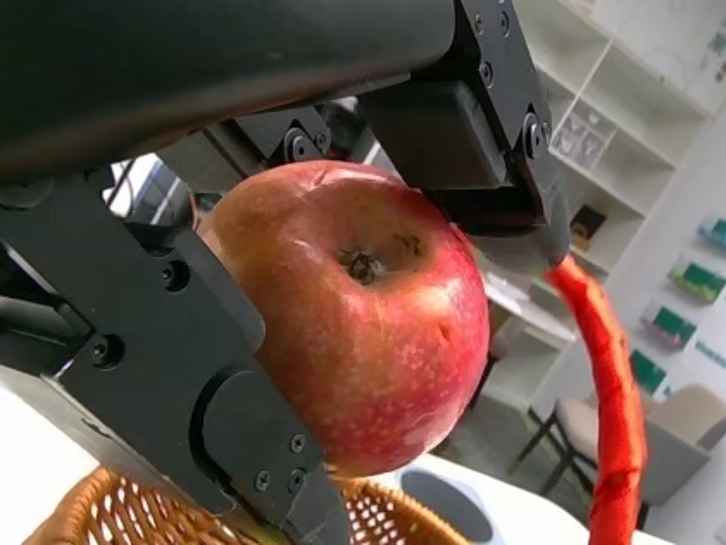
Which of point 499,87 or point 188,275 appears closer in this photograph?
point 188,275

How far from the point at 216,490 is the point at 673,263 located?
3.795 metres

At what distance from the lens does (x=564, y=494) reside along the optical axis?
303.0 centimetres

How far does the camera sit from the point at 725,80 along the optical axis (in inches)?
142.96

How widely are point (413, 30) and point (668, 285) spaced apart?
12.251 ft

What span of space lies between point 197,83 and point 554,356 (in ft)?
13.542

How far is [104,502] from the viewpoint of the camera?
0.751 ft

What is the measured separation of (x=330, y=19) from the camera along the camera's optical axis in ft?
0.257

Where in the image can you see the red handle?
(609, 463)

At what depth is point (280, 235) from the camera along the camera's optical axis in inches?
5.03

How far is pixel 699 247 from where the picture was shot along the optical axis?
3377 millimetres

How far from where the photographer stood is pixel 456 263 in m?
0.143

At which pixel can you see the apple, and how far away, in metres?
(349,314), 0.120 metres

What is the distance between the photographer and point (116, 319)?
8.1 centimetres

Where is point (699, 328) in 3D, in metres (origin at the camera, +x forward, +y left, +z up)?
(3.157, -1.626, -0.276)

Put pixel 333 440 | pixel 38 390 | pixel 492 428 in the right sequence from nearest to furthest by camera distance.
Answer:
pixel 38 390
pixel 333 440
pixel 492 428

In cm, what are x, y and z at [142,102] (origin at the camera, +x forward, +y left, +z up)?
(6.6, 2.1, 1.6)

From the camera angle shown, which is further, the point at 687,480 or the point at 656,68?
the point at 656,68

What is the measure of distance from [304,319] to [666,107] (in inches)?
166.88
